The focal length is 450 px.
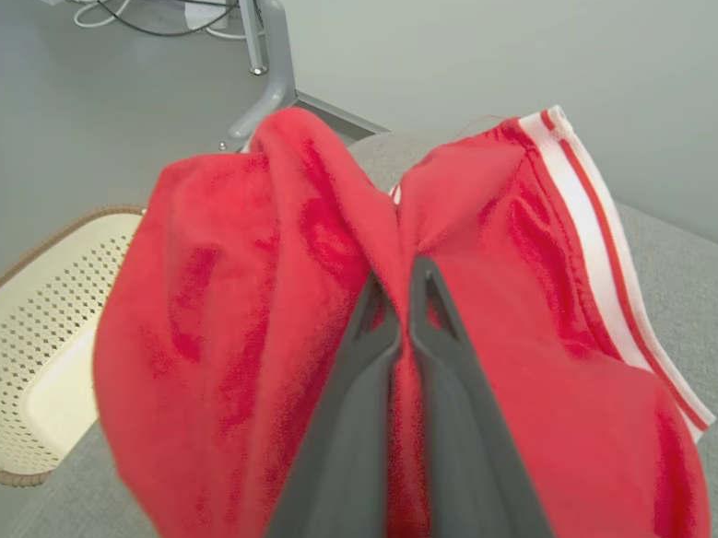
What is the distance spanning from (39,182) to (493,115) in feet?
2.662

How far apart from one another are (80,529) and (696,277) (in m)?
0.403

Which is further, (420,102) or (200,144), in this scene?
(200,144)

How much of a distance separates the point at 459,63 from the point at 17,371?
689 mm

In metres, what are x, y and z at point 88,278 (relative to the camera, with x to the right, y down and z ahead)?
(-0.352, 0.012, 0.629)

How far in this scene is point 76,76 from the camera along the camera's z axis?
3.286 ft

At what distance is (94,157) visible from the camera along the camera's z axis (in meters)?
0.884

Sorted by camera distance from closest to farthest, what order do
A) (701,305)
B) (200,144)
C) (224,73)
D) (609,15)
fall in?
1. (701,305)
2. (609,15)
3. (200,144)
4. (224,73)

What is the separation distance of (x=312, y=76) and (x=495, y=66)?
0.355 metres

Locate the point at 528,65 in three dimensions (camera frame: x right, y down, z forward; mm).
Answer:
(221, -266, 553)

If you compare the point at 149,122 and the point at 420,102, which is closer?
the point at 420,102

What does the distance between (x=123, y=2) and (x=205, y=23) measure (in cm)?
25.7

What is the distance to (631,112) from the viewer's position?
518mm

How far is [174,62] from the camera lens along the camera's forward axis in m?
1.004

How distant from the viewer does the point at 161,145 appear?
88.7 centimetres

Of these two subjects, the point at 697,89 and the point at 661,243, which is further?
the point at 697,89

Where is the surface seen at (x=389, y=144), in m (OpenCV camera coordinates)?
(0.026, -0.109, 0.389)

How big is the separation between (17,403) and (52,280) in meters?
0.149

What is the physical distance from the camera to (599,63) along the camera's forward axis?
0.498 m

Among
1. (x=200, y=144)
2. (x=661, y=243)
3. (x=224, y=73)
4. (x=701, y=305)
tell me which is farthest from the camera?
(x=224, y=73)

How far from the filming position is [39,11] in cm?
113.0

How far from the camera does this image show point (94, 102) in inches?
37.76

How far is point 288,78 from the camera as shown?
2.778 ft
